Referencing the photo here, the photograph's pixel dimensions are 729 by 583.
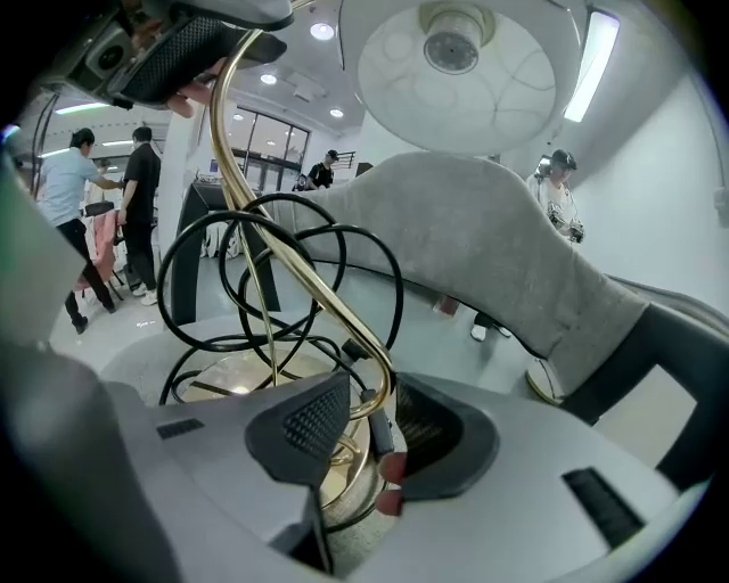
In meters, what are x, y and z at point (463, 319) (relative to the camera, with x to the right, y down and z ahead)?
(0.857, 0.280, 1.449)

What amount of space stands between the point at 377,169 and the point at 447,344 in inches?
43.88

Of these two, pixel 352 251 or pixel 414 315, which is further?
pixel 414 315

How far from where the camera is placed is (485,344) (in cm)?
113.3

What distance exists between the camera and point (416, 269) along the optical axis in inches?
11.43

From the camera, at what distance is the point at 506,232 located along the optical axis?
8.28 inches

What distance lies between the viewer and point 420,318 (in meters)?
1.351

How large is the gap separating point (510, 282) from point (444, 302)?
1.413 meters

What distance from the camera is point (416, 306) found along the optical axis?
1520 millimetres

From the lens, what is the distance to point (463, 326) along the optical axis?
1.340 m

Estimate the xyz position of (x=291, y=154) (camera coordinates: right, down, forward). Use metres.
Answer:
(-2.777, -4.783, 4.889)

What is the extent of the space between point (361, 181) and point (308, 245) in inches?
6.10

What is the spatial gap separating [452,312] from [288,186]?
6.608m

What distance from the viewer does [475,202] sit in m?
0.237

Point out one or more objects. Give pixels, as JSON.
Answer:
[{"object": "black cord", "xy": [222, 263]}]

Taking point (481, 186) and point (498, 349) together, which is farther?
point (498, 349)

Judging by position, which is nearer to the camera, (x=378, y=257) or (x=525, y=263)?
(x=525, y=263)

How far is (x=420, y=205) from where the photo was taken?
0.896ft
